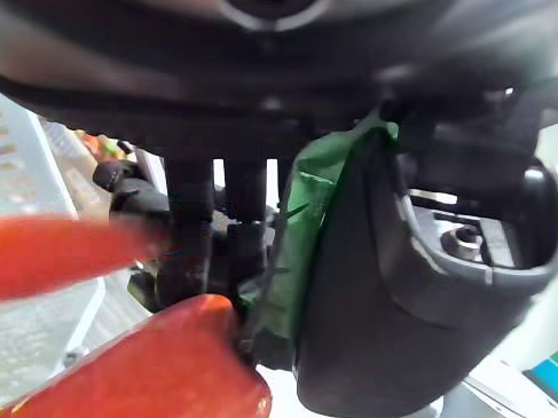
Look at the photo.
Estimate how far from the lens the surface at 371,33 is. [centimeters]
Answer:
Approximately 4.7 cm.
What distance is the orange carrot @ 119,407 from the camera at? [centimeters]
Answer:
Approximately 9.2 cm.
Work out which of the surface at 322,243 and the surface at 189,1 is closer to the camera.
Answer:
The surface at 189,1.
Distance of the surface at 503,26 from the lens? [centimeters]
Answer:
Approximately 4.7 cm.
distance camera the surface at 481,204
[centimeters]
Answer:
Approximately 6.4 cm.
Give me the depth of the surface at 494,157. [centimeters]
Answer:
Approximately 6.0 cm.
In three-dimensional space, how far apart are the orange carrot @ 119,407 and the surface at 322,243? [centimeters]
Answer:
Approximately 7.3 cm.
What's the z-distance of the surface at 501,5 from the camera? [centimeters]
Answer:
Approximately 4.5 cm.
